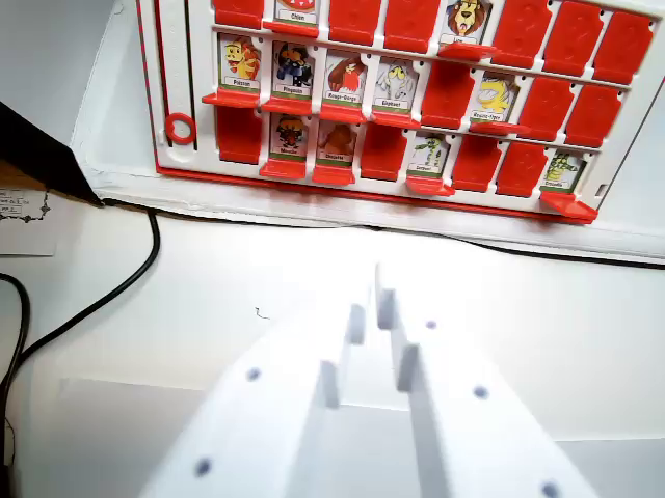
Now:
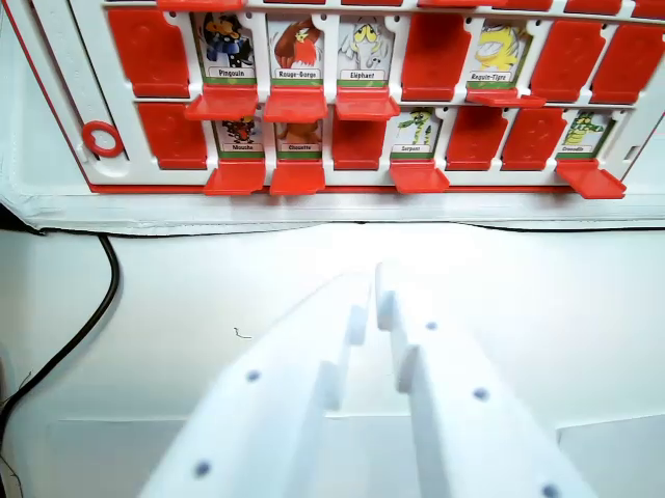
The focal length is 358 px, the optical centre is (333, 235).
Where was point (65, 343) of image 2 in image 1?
[98, 304]
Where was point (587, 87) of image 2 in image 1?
[562, 130]
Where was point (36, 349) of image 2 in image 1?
[69, 305]
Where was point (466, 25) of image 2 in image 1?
[471, 74]
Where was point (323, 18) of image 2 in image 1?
[368, 56]
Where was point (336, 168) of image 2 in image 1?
[362, 176]
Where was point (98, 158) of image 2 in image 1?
[171, 144]
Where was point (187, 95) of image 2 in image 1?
[257, 101]
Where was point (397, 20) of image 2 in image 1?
[421, 64]
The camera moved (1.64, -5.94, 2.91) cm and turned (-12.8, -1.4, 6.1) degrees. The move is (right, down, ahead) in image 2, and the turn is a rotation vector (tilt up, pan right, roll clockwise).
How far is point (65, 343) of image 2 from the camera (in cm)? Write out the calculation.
Same point in image 1: (98, 304)
Lens distortion: small
With the camera's turn undone = (98, 304) rotated by (12.8, 1.4, -6.1) degrees = (120, 246)
Parallax in y = 246 − 343 = -97 px
Pixels from centre = 246 − 235 = 11 px
Depth = (focal length × move down − pixels from centre × move ahead) ÷ parallax = (358 × (-5.94) − 11 × 2.91) ÷ (-97) = (-2126.52 − 32.01) ÷ (-97) = -2158.53 ÷ (-97) = 22.3 cm
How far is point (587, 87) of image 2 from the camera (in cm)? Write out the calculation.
Same point in image 1: (562, 130)
Lens distortion: small
With the camera's turn undone = (562, 130) rotated by (12.8, 1.4, -6.1) degrees = (582, 4)
Parallax in y = 4 − 87 = -83 px
Pixels from centre = 4 − 235 = -231 px
Depth = (focal length × move down − pixels from centre × move ahead) ÷ parallax = (358 × (-5.94) − (-231) × 2.91) ÷ (-83) = (-2126.52 − (-672.21)) ÷ (-83) = -1454.31 ÷ (-83) = 17.5 cm
